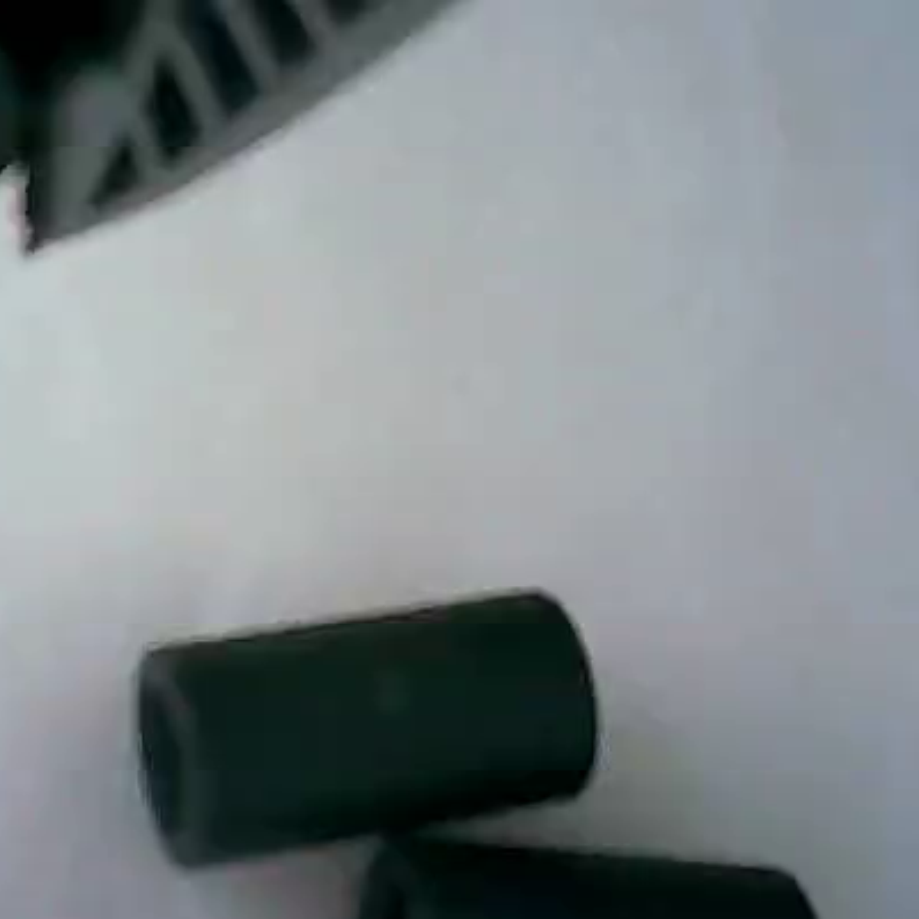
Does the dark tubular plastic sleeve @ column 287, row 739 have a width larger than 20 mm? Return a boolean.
True

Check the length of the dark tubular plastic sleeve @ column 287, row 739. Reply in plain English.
It measures roughly 88 mm.

